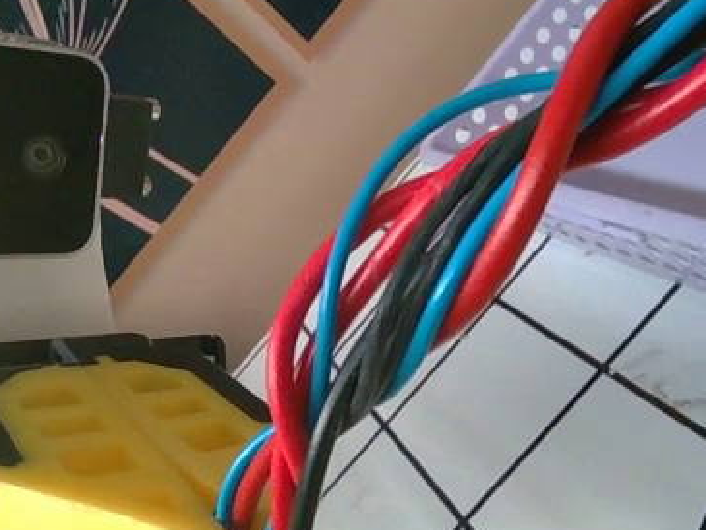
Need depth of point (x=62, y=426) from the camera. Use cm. approx. 11.3 cm
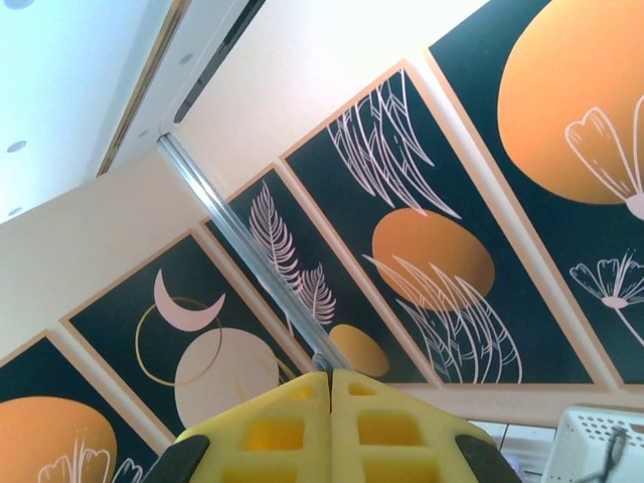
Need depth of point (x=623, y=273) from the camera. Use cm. approx. 53.7 cm
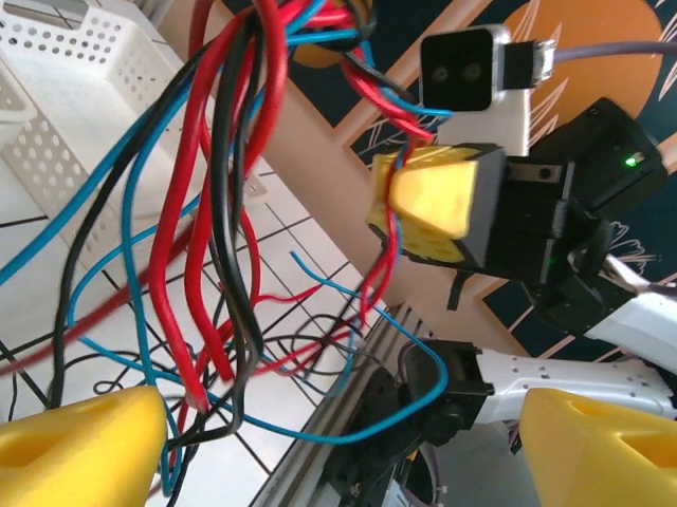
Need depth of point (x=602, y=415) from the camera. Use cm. approx. 7.6 cm
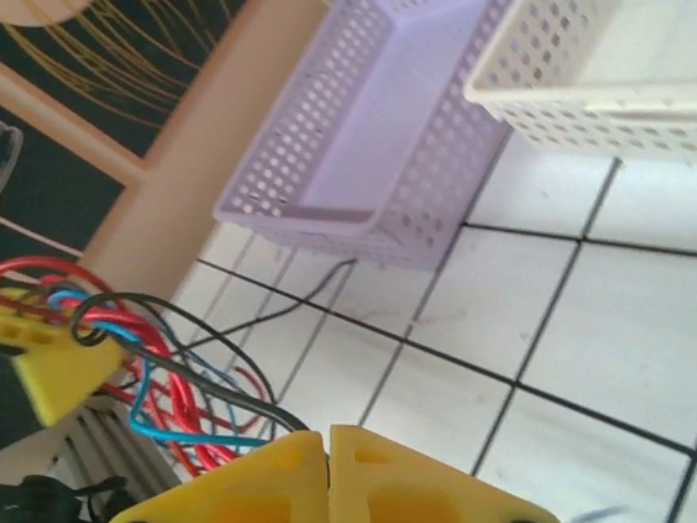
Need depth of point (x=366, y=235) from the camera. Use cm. approx. 40.6 cm
